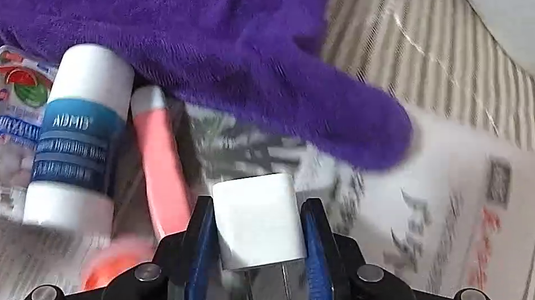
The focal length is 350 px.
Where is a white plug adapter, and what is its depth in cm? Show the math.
Position in the image: (256, 225)
Opposite edges: (217, 228), (298, 215)
Apparent size = sqrt((298 - 217)^2 + (228 - 215)^2) = 82 px
Physical size: about 2.5 cm
Distance from the camera = focal length * physical size / apparent size = 350 * 2.5 / 82 = 10.7 cm
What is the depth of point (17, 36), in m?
0.139
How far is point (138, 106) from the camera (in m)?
0.141
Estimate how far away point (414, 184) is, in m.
0.131
